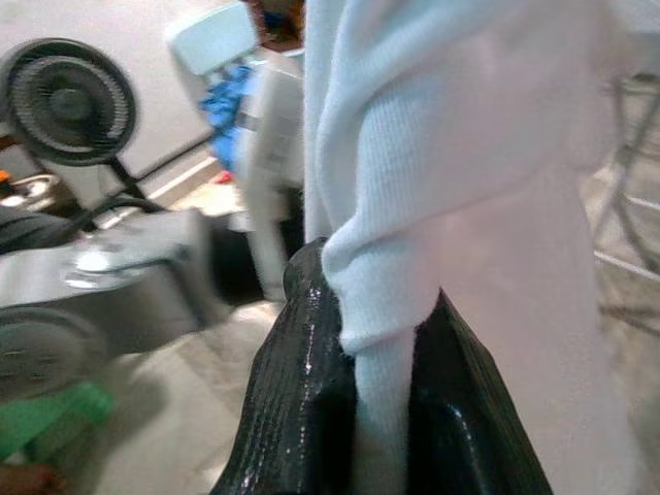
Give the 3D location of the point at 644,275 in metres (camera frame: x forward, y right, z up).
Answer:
(0.923, 0.691, -0.073)

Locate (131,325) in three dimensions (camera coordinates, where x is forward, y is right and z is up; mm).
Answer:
(186, -86, -36)

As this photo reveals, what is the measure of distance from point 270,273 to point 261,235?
0.064 ft

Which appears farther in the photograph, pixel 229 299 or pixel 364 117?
pixel 229 299

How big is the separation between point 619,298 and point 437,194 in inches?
41.39

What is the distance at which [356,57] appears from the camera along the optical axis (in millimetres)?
61

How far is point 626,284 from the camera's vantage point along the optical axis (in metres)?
0.922

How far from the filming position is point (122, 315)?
182mm

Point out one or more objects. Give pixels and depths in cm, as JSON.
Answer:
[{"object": "fan", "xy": [71, 101], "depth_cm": 89.7}]

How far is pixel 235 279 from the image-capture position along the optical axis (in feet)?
0.631

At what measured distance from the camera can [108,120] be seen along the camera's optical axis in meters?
0.936

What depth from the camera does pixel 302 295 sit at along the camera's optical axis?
69mm

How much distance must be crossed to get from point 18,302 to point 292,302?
0.528 ft

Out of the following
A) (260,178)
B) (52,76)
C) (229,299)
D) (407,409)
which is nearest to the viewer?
(407,409)

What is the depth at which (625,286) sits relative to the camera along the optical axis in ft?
3.021

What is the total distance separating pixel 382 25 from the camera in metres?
0.060

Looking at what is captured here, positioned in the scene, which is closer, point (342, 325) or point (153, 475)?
point (342, 325)

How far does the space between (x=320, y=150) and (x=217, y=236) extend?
132mm
